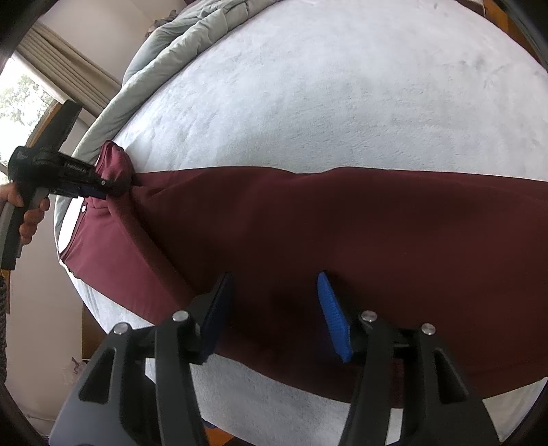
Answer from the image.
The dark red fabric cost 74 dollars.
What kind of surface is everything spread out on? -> A bed with a pale sheet
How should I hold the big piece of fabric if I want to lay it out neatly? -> Grip the edges and smooth it flat
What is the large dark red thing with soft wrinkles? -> It is a large piece of dark red fabric.
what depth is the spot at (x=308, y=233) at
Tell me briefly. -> 14.6 cm, roughly.
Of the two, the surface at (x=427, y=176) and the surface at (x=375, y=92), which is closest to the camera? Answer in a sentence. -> The surface at (x=427, y=176) is the nearer one.
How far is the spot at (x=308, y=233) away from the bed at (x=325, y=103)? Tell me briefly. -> Estimated: 15.1 cm.
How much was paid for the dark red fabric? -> The dark red fabric cost 74 dollars.
